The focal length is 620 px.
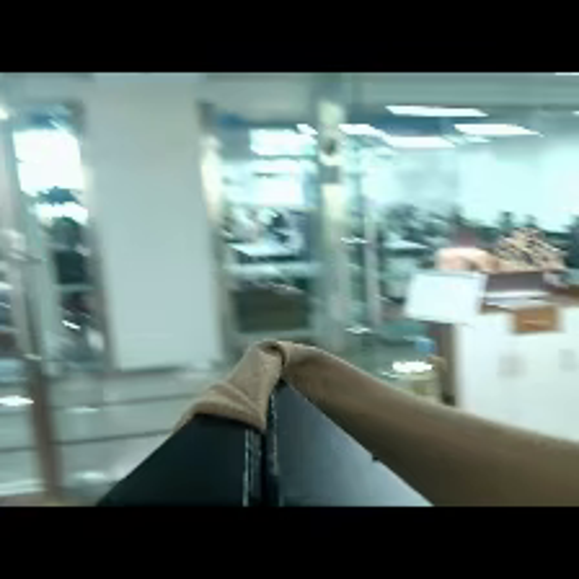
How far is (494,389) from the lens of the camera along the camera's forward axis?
8.848ft

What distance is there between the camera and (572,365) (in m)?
2.77

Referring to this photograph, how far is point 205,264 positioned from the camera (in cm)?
353.0

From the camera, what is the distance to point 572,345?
2.75 m

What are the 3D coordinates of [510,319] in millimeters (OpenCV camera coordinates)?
(1035, 85, 2671)

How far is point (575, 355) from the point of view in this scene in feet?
9.06

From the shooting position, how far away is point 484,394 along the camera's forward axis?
2.69 m

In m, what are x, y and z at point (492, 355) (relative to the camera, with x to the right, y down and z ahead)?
(0.956, 0.240, 2.668)

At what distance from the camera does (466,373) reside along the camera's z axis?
2654 millimetres

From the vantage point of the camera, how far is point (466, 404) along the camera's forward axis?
2.67m

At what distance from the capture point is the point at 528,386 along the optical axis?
8.972ft

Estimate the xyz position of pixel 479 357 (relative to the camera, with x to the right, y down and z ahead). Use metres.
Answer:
(0.897, 0.250, 2.657)
